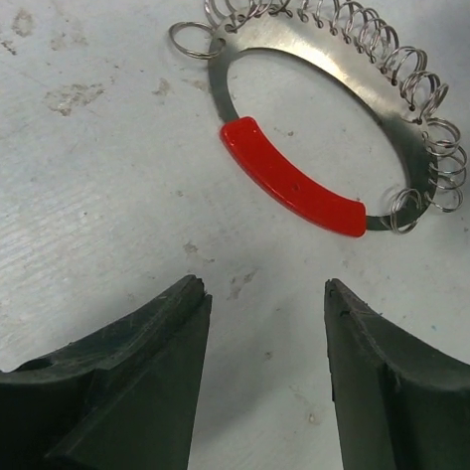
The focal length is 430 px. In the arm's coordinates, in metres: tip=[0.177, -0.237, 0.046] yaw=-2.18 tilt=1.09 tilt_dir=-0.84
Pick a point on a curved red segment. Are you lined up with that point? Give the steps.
Curved red segment: pixel (334, 212)
Where the gripper would land, going straight down: (231, 288)
Offset right in the image ≈ 0.047 m
Offset up in the image ≈ 0.037 m
Image right, in the arm's axes = (cos(yaw), sin(yaw)) = (cos(-2.18), sin(-2.18)) = (-0.572, -0.820)
Image up, in the arm's axes = (-sin(yaw), cos(yaw)) = (0.820, -0.572)
Move = offset right × image right + offset up × image up = 0.047 × (-0.572, -0.820) + 0.037 × (0.820, -0.572) = (0.003, -0.060) m
New position = tip + move = (0.177, -0.237) + (0.003, -0.060) = (0.180, -0.297) m
Length of the move = √(0.003² + (-0.060)²) = 0.060 m
Lined up (within 0.02 m)? 0.060 ≥ 0.02, so no
